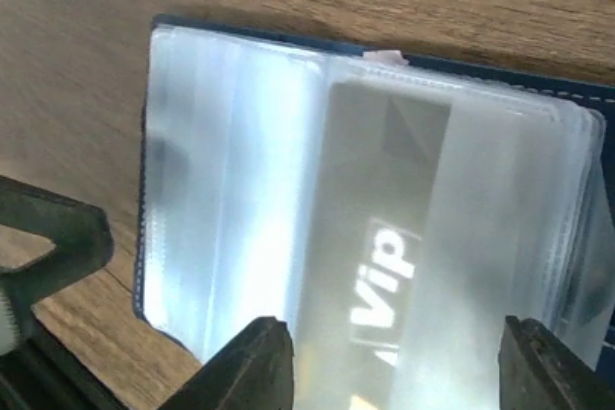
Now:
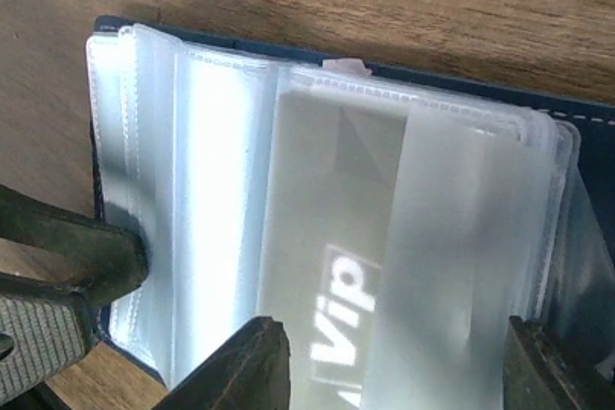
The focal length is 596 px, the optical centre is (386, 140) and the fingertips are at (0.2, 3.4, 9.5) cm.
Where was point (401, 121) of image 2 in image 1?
[445, 108]
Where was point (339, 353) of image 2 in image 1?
[378, 317]
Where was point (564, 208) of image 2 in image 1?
[588, 183]
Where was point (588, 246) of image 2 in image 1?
[598, 214]
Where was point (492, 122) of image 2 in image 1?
[528, 109]
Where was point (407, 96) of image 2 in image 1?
[451, 86]
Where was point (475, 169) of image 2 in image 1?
[512, 151]
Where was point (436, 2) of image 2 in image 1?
[468, 0]
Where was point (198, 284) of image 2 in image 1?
[242, 255]
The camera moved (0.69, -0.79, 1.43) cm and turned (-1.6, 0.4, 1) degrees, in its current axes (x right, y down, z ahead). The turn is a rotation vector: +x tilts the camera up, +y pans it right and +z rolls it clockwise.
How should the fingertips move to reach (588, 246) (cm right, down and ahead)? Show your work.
In image 1: (598, 214)
Lens distortion: small
With the camera's turn undone = (598, 214) rotated by (1.6, -0.4, -1) degrees = (594, 193)
Disparity in y = 193 - 246 = -53 px
Pixels from centre = 193 - 140 = 53 px
Depth = (focal length × move down - pixels from centre × move ahead) / disparity = (596 × (-0.79) - 53 × 1.43) / (-53) = (-470.84 - 75.79) / (-53) = -546.63 / (-53) = 10.3 cm
Right of the camera = (x - centre x) × depth / focal length = (588 - 386) × 10.3 / 596 = 3.5 cm
Down from the camera = (y - centre y) × depth / focal length = (246 - 140) × 10.3 / 596 = 1.8 cm
From the fingertips = (right, down, depth) - fingertips = (3.5, 1.8, 10.3) - (0.2, 3.4, 9.5) = (3.3, -1.6, 0.8) cm
Is that point where the fingertips would close? maybe
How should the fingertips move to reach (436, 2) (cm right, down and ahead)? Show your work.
In image 1: (468, 0)
Lens distortion: small
With the camera's turn undone = (468, 0) rotated by (1.6, -0.4, -1) degrees = (462, -19)
Disparity in x = 462 - 436 = 26 px
Pixels from centre = 462 - 386 = 76 px
Depth = (focal length × move right - pixels from centre × move ahead) / disparity = (596 × 0.69 - 76 × 1.43) / 26 = (411.24 - 108.68) / 26 = 302.56 / 26 = 11.6 cm
Right of the camera = (x - centre x) × depth / focal length = (436 - 386) × 11.6 / 596 = 1.0 cm
Down from the camera = (y - centre y) × depth / focal length = (2 - 140) × 11.6 / 596 = -2.7 cm
From the fingertips = (right, down, depth) - fingertips = (1.0, -2.7, 11.6) - (0.2, 3.4, 9.5) = (0.8, -6.1, 2.1) cm
Is that point where the fingertips would close? no
